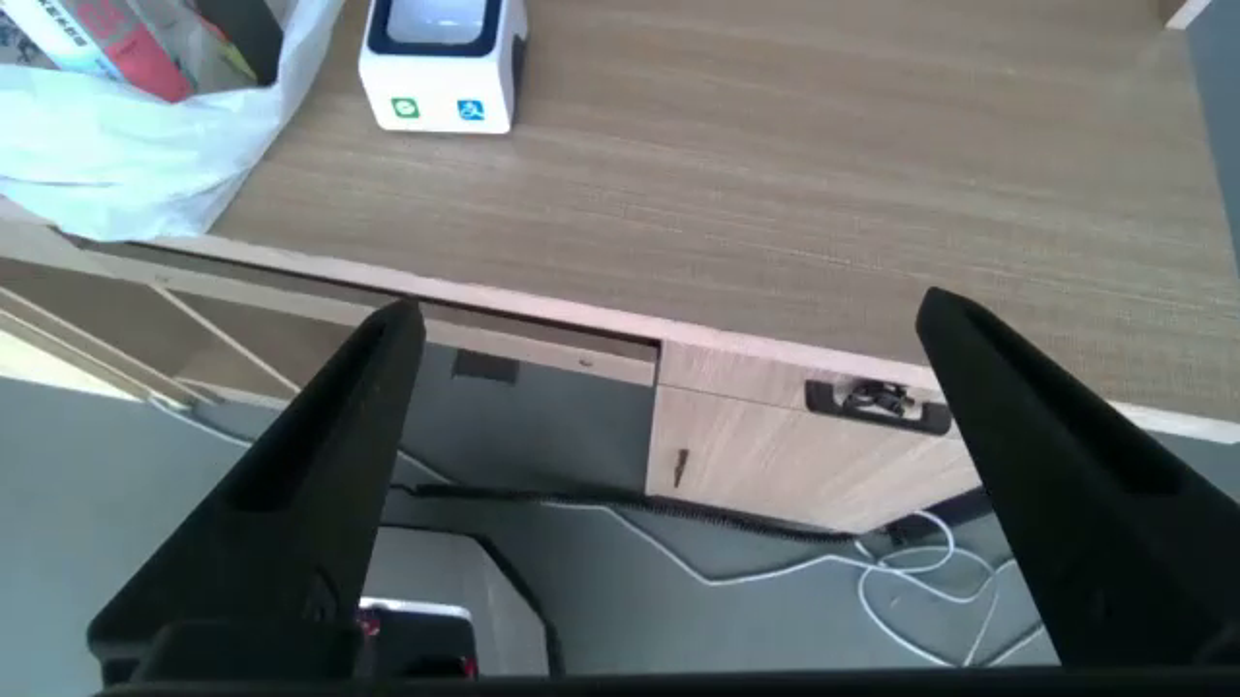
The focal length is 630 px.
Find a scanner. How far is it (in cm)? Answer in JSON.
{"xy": [444, 62], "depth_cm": 41.6}
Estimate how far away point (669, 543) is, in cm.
106.6
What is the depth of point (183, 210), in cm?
41.7
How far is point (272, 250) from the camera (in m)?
0.430
